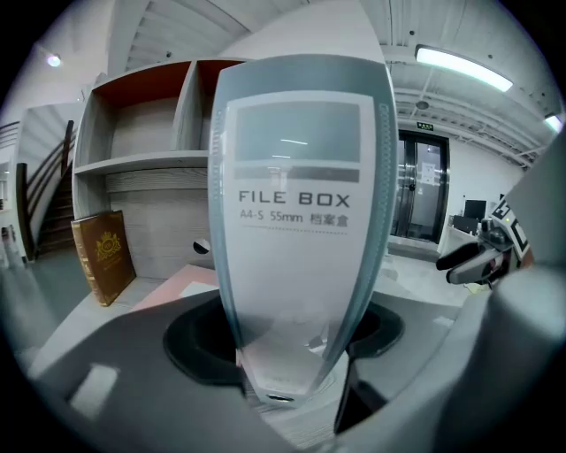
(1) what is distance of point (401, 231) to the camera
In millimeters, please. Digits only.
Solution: 2436
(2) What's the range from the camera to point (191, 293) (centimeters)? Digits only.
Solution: 23.1
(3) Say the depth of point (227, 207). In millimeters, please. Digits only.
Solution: 50
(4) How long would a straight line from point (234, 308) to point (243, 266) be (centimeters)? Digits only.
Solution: 2.7
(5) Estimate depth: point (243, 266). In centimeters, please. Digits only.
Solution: 5.4
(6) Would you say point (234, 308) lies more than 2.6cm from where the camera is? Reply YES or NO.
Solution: YES
